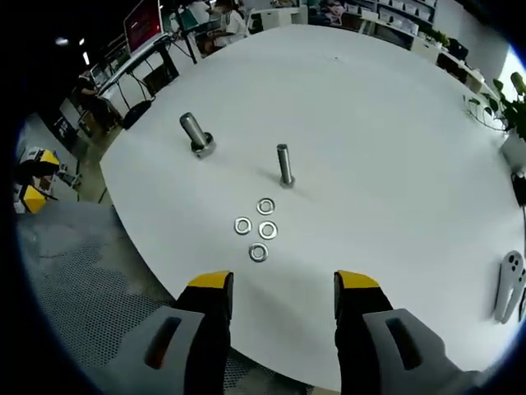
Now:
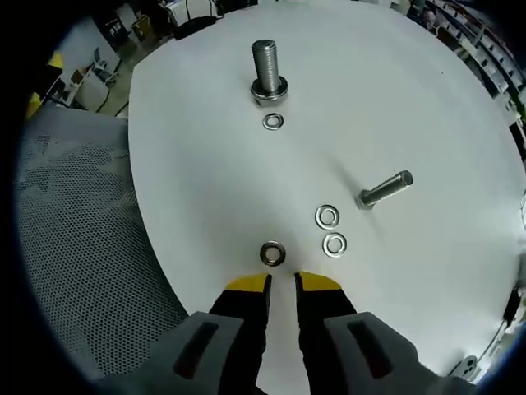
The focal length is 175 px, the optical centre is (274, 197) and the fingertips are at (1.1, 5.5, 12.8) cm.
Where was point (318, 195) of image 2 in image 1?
[254, 195]
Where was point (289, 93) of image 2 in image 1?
[215, 141]
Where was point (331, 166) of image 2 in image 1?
[256, 171]
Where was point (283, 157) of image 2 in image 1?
[224, 182]
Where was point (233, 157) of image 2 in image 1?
[193, 196]
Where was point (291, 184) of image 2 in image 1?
[234, 197]
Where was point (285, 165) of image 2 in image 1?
[226, 186]
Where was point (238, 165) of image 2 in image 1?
[198, 199]
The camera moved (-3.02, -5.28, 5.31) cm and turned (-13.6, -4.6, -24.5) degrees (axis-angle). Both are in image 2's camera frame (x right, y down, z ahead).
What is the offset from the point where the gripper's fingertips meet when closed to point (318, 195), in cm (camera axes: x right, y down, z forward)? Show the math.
In image 1: (254, 195)
Lens distortion: small
Without the rotation = (254, 195) rotated by (13.6, 4.6, 24.5) degrees = (279, 148)
Disparity in y = 148 − 195 = -47 px
Pixels from centre = 148 − 197 = -49 px
Depth = (focal length × move down − pixels from centre × move ahead) / disparity = (175 × (-5.28) − (-49) × 5.31) / (-47) = (-924 − (-260.19)) / (-47) = -663.81 / (-47) = 14.1 cm
Right of the camera = (x − centre x) × depth / focal length = (318 − 274) × 14.1 / 175 = 3.5 cm
Down from the camera = (y − centre y) × depth / focal length = (195 − 197) × 14.1 / 175 = -0.2 cm
From the fingertips = (right, down, depth) − fingertips = (3.5, -0.2, 14.1) − (1.1, 5.5, 12.8) = (2.4, -5.7, 1.3) cm
If I closed now, would that point be between the fingertips? no
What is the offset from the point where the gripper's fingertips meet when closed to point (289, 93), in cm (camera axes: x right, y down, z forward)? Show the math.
In image 1: (215, 141)
Lens distortion: too large to triangulate
Depth ≈ 16.1 cm
Right of the camera ≈ 1.6 cm
Down from the camera ≈ -11.1 cm
From the fingertips = (right, down, depth) − fingertips = (1.6, -11.1, 16.1) − (1.1, 5.5, 12.8) = (0.5, -16.6, 3.3) cm
If I closed now, would that point be between the fingertips? no
